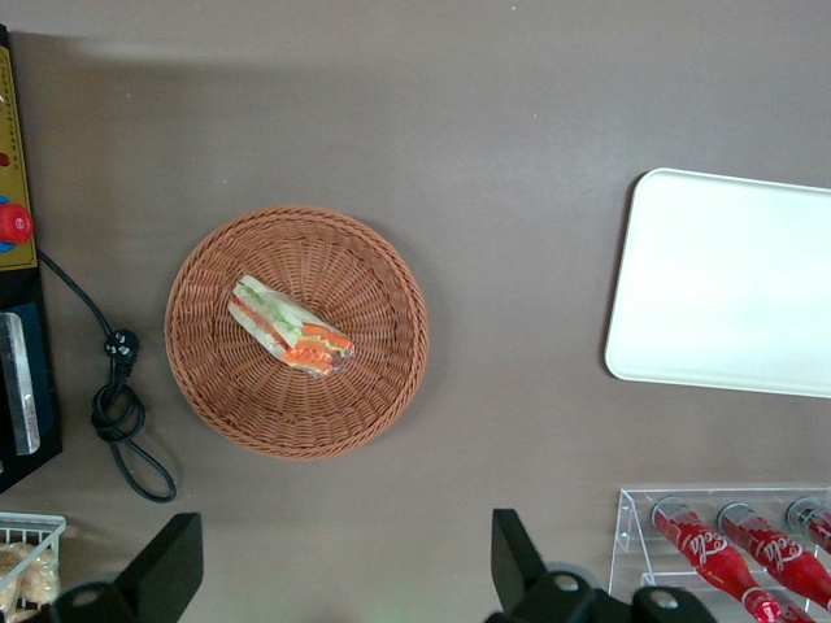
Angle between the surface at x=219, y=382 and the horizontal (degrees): 35°
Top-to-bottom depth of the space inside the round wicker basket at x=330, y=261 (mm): 39 millimetres
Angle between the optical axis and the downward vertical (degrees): 8°
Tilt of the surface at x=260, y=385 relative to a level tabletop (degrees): 10°
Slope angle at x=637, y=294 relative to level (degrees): 0°
